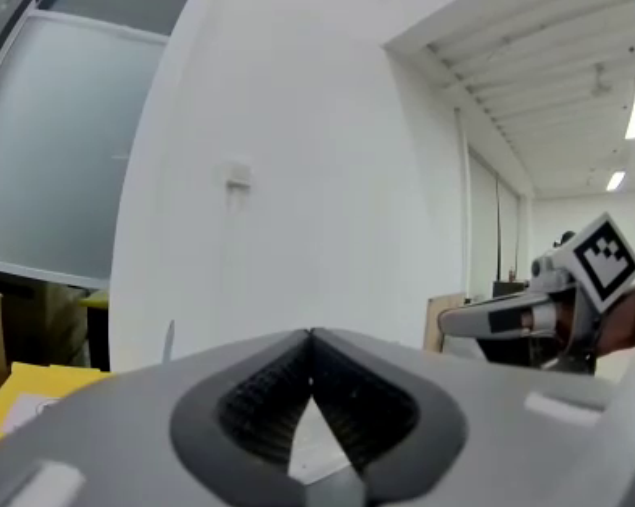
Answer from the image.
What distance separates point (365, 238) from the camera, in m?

1.199 m

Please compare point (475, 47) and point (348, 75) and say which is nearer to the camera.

point (348, 75)

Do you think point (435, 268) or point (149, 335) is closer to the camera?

point (149, 335)

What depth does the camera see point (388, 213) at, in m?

1.302 m

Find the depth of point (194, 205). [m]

0.717 m

